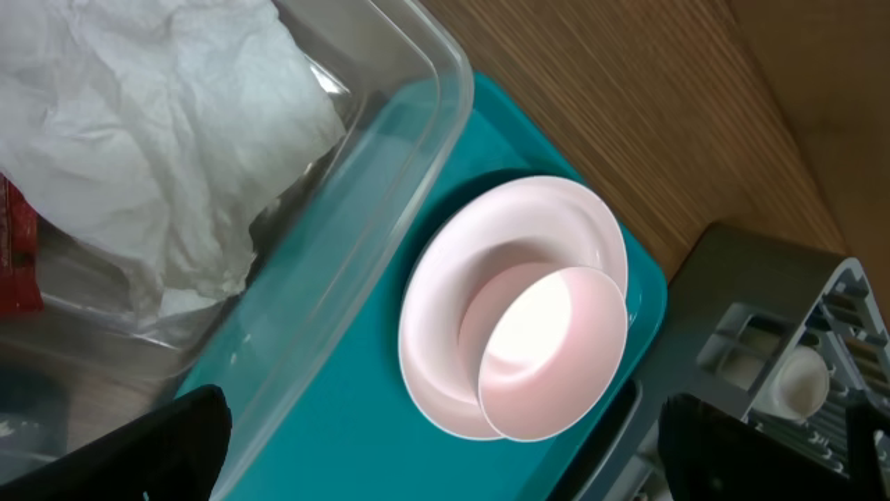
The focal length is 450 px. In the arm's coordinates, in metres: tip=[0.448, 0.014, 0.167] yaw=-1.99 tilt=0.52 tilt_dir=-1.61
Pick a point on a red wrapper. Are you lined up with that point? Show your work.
Red wrapper: pixel (22, 244)
Where the gripper would land: (295, 241)
Error right in the picture ≈ -0.100 m
Error up in the picture ≈ 0.016 m
Picture right, in the arm's axes = (cos(yaw), sin(yaw)) = (cos(-1.99), sin(-1.99)) = (-0.407, -0.913)
Picture up, in the arm's axes = (-sin(yaw), cos(yaw)) = (0.913, -0.407)
Move = error right × picture right + error up × picture up = -0.100 × (-0.407, -0.913) + 0.016 × (0.913, -0.407) = (0.055, 0.085) m
Target = tip + move = (0.448, 0.014) + (0.055, 0.085) = (0.503, 0.099) m
Length of the move = √(0.055² + 0.085²) = 0.101 m
Lined up (within 0.02 m)? 0.101 ≥ 0.02, so no
